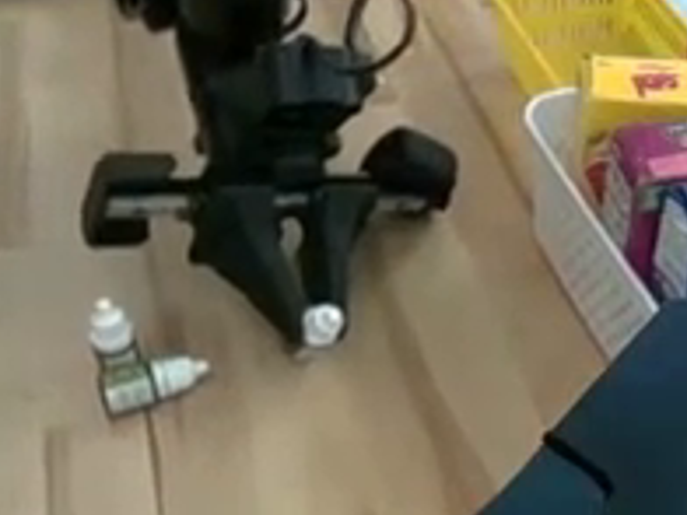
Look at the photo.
<question>I'm trying to figure out if point (222,282) or point (429,8) is closer to the camera. Which?</question>
<answer>Point (222,282) is closer to the camera.</answer>
<question>i need the depth for point (481,162)
Report lengths in inches.</question>
<answer>Somewhere near 27.5 in.</answer>
<question>I'd like to know the distance between point (429,8) and point (341,460). Report lengths in inches.</question>
<answer>About 15.8 in, straight-line.</answer>
<question>How far from the camera would you say point (219,275) is in inches?</question>
<answer>Estimated at 24.0 in.</answer>
<question>Depth of point (341,460) from the viewer in inches?</question>
<answer>About 21.5 in.</answer>
<question>What's the camera depth reading for point (492,485) in inches?</question>
<answer>20.8 in or so.</answer>
<question>So how far away from us is point (450,471) in this picture in inches?</question>
<answer>21.1 in, roughly.</answer>
